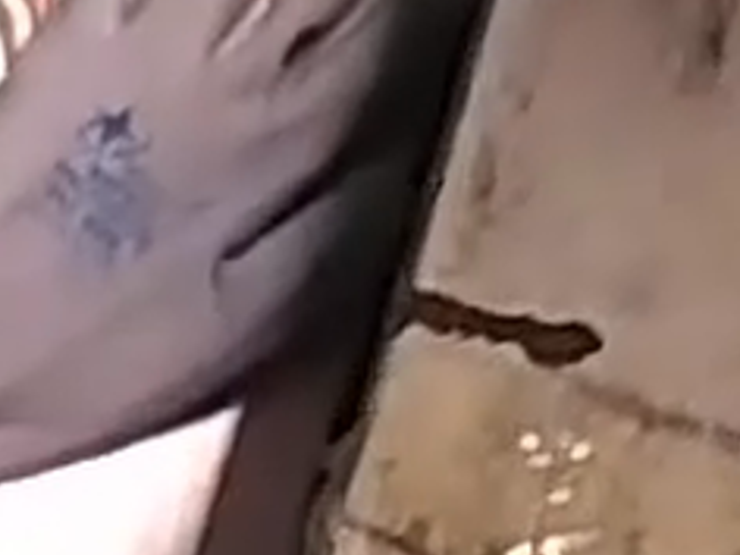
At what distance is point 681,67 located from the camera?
0.49 metres

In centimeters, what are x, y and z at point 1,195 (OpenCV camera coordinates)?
(-9.3, -2.0, 60.7)

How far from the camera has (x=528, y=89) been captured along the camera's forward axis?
48.5cm

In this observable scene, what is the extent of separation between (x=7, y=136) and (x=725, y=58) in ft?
0.67

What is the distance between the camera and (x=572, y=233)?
18.50 inches

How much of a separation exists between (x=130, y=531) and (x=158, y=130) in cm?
10.2

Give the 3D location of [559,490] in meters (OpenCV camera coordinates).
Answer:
(0.034, 0.039, 0.449)

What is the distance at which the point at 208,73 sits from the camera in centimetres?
62.0

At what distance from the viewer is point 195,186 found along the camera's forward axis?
2.011 feet

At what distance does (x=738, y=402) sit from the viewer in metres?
0.46

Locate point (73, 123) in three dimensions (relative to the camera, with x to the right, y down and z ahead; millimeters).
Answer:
(-76, -39, 615)

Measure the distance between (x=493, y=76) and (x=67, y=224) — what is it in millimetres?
160

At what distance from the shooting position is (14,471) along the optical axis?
1.927 ft

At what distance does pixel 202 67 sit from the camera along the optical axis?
0.62m

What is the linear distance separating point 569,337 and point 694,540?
0.04 metres

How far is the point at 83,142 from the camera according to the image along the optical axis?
2.013ft
